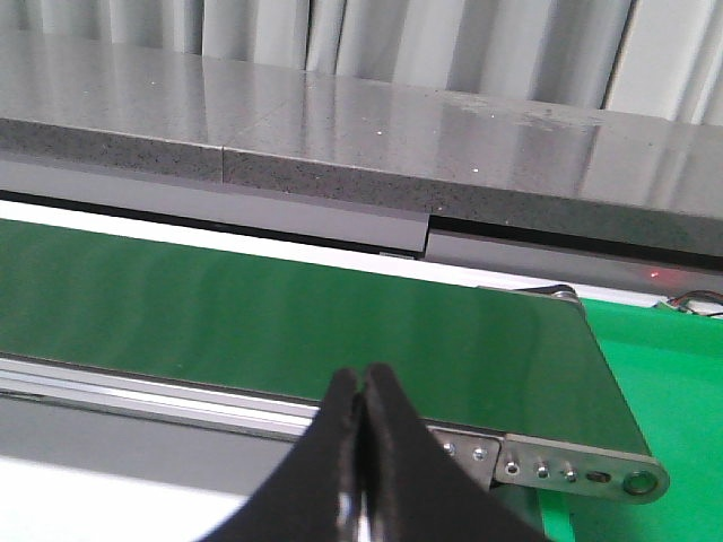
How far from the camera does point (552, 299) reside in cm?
40.8

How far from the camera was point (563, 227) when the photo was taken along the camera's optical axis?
1.861 ft

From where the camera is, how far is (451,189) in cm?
56.4

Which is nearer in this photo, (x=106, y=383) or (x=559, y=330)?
(x=106, y=383)

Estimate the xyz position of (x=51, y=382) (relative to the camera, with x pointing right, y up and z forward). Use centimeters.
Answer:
(-15.9, -6.5, 29.2)

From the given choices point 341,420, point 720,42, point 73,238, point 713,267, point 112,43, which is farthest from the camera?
point 112,43

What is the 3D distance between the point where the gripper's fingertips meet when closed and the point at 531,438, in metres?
0.187

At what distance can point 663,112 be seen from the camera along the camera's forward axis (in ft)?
3.551

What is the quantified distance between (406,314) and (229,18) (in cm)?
95.8

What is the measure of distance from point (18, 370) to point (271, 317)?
5.36 inches

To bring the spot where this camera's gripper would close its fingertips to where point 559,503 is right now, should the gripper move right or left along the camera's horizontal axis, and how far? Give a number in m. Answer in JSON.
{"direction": "right", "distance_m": 0.102}

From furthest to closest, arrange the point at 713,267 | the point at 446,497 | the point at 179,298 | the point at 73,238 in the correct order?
the point at 713,267, the point at 73,238, the point at 179,298, the point at 446,497

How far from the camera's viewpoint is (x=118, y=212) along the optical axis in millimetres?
625

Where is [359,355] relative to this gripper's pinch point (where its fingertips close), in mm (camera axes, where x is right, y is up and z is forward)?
(-2, -24, 206)

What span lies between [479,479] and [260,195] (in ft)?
1.309

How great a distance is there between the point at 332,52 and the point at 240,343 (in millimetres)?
911

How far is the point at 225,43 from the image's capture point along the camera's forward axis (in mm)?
1140

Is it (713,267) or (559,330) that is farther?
(713,267)

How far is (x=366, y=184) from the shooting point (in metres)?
0.572

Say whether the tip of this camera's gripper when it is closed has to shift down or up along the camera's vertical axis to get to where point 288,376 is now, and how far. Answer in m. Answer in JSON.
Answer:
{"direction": "down", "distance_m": 0.032}

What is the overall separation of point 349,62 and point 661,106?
0.609m

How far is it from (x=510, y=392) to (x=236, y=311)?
6.71 inches

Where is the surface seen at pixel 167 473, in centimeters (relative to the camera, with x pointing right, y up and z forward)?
(-10.9, -12.4, 32.2)

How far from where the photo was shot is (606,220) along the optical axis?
0.558m

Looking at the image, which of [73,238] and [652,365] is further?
[652,365]

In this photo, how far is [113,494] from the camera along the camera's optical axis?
0.306m

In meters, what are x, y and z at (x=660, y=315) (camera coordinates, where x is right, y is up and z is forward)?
(0.262, -0.050, 0.486)
